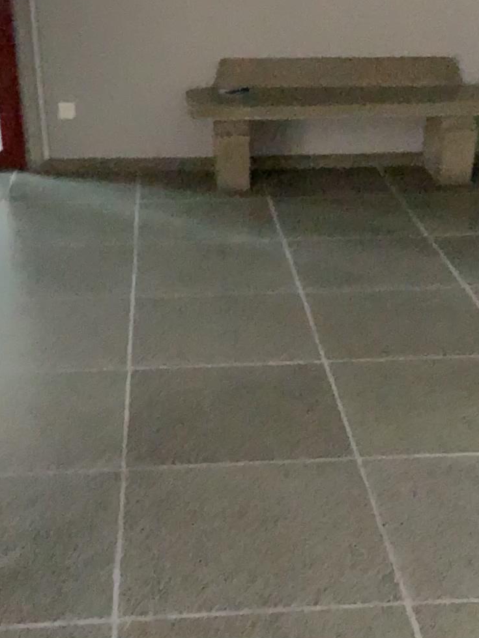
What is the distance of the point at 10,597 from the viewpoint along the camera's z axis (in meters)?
2.43

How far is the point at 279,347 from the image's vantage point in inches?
148

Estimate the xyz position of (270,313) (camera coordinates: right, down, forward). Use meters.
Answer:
(0.12, -0.02, 4.04)

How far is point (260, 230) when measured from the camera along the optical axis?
4964mm

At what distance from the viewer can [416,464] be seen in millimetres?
2997

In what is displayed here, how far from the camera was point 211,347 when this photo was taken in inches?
148

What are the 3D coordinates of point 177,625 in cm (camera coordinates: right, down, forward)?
(-14, 70, 232)

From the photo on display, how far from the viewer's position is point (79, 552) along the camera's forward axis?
2592 mm

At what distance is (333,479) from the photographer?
2920 millimetres

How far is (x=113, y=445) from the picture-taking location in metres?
3.10

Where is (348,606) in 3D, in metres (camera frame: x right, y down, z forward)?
(0.25, 0.67, 2.39)

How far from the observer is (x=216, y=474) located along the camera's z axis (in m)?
2.94
